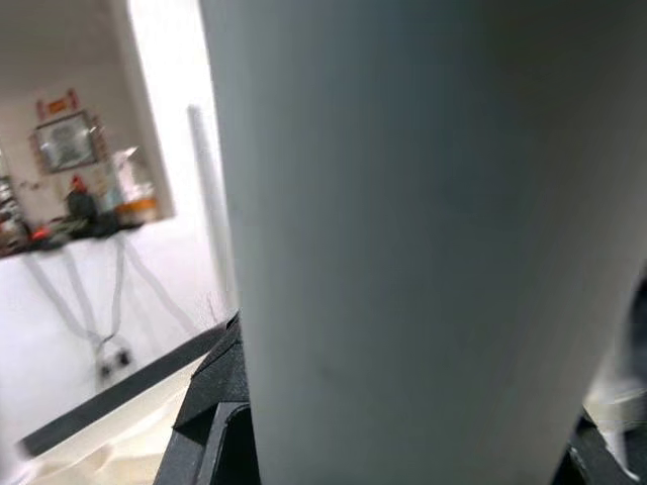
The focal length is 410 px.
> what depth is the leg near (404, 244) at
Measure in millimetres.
46 millimetres
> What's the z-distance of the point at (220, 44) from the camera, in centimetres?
4.7 centimetres
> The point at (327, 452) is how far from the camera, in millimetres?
61 millimetres
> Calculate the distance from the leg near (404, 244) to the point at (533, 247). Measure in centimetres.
1.4 centimetres
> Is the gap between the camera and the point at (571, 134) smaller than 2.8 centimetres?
no
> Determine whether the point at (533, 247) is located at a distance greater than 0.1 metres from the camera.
no
